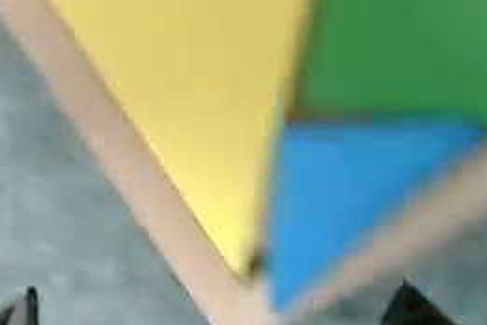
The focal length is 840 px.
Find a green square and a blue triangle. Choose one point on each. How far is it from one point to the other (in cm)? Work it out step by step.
Green square: pixel (426, 14), depth ≈ 14.5 cm
Blue triangle: pixel (347, 172), depth ≈ 15.3 cm
Gap in the image plane ≈ 2.9 cm
Depth gap = 15.3 - 14.5 = 0.8 cm
Straight-line distance = √(gap in the image plane² + depth gap²) = √(2.9² + 0.8²) = 3.0 cm
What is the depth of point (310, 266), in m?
0.158
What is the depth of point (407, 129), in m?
0.150
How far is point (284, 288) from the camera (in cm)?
16.0
